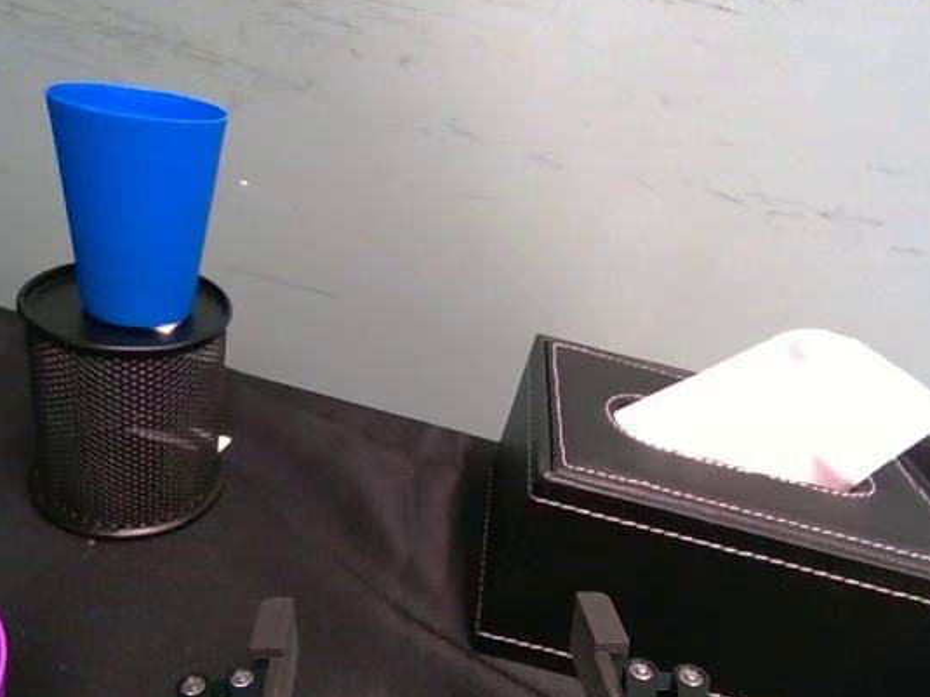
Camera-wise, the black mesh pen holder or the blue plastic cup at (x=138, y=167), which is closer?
The blue plastic cup.
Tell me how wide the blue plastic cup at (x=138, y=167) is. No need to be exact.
About 0.05 meters.
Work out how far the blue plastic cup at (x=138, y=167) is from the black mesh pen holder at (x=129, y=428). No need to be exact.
About 0.10 meters.
